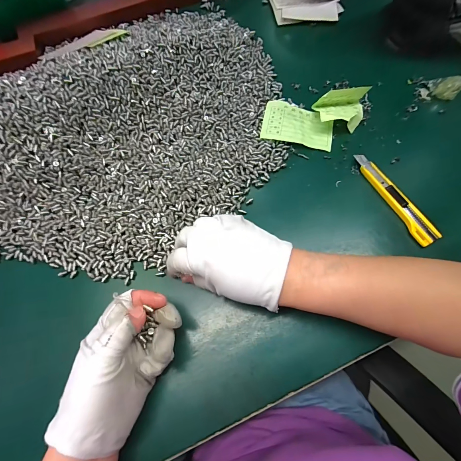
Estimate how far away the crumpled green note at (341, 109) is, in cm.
34.4
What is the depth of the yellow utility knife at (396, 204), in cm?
30.6
